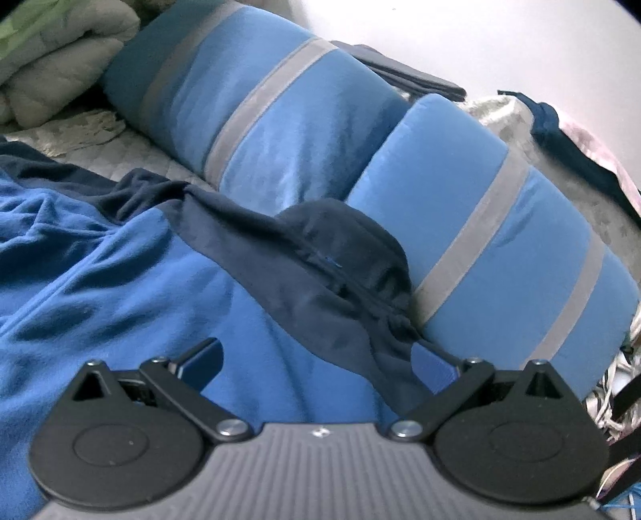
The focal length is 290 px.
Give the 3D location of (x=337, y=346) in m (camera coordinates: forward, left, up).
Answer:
(0.302, -0.020, -0.082)

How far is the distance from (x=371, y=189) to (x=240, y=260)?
0.217m

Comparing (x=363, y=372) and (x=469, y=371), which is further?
(x=363, y=372)

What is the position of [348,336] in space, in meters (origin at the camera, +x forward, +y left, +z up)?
(0.319, -0.033, -0.075)

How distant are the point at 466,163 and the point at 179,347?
16.64 inches

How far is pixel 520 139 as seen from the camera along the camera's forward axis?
432 mm

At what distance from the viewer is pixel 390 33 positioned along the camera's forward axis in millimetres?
590

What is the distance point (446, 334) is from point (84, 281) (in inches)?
17.39

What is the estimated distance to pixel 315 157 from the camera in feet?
1.344

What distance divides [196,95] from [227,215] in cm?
25.8

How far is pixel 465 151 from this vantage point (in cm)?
37.6

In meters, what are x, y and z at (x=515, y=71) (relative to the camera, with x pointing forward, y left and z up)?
(0.495, -0.493, 0.493)

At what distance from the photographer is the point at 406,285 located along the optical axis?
1.194 feet

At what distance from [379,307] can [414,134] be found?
26.1cm

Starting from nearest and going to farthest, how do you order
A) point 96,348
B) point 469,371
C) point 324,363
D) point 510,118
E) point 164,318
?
point 469,371 → point 96,348 → point 164,318 → point 324,363 → point 510,118

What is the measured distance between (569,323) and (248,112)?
613mm

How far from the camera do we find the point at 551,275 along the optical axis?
1.141 feet

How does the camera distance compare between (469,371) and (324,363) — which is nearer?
(469,371)

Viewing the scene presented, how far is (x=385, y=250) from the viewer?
0.337 meters

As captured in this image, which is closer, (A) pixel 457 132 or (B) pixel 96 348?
(B) pixel 96 348

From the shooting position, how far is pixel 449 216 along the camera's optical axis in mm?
382

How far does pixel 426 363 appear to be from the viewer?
4.36 inches

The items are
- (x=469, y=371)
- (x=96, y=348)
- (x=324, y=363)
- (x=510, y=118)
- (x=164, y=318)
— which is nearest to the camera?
(x=469, y=371)
